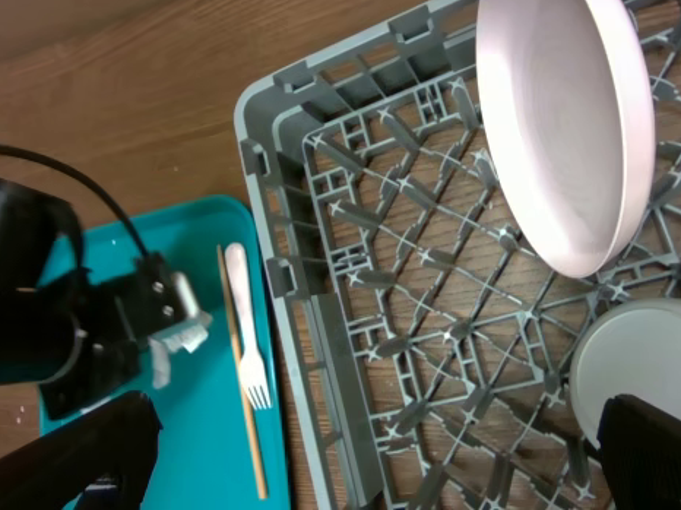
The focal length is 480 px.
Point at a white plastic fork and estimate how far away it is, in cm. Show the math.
Position in the image: (253, 377)
Edge pixels: (231, 245), (258, 407)
Size in pixels = √((258 - 231)² + (407 - 245)²) = 164 px
Real size ≈ 15.6 cm
Distance = focal length × real size / size in pixels = 480 × 15.6 / 164 = 45.7 cm
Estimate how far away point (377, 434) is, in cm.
38.8
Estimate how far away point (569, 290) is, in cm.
35.5
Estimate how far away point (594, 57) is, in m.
0.23
